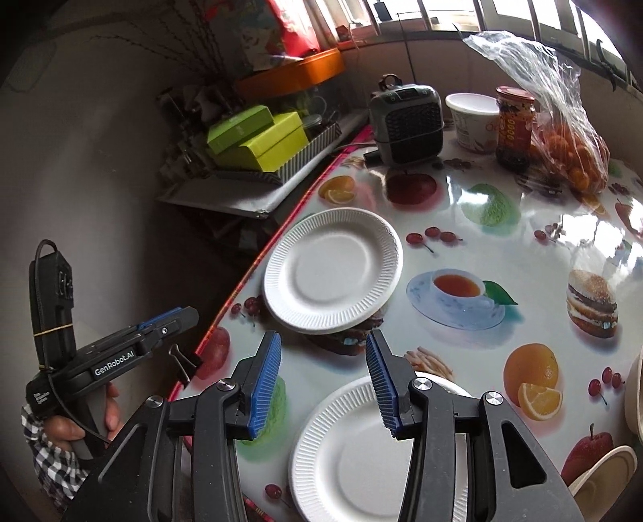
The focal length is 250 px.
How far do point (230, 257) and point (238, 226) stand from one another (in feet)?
1.15

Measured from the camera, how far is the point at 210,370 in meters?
0.28

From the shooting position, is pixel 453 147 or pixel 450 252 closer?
pixel 450 252

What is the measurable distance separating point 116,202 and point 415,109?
104.3 centimetres

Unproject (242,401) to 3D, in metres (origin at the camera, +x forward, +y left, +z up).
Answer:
(0.069, 0.025, -0.041)

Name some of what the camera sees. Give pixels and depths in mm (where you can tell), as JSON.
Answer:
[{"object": "single white paper plate", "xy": [334, 273], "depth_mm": 293}, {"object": "jar", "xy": [515, 125]}, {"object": "grey heater", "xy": [406, 121], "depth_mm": 293}, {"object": "white tub", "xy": [470, 117], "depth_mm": 287}, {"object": "binder clip", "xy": [185, 363], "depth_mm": 300}, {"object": "fruit-print tablecloth", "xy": [482, 241], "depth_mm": 246}]

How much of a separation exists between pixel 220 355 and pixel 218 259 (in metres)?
0.98

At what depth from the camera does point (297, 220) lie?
0.38 meters

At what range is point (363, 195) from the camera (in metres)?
0.36

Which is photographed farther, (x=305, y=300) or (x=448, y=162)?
(x=448, y=162)

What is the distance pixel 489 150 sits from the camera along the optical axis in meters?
0.32

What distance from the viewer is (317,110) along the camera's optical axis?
53.9cm

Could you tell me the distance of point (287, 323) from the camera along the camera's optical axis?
26.5 centimetres

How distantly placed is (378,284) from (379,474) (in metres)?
0.19

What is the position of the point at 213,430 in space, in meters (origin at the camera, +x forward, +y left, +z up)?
(0.052, 0.028, -0.042)

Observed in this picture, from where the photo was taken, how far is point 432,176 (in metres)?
0.34

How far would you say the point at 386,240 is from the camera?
278 mm

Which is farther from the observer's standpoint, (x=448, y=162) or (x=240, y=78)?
(x=240, y=78)
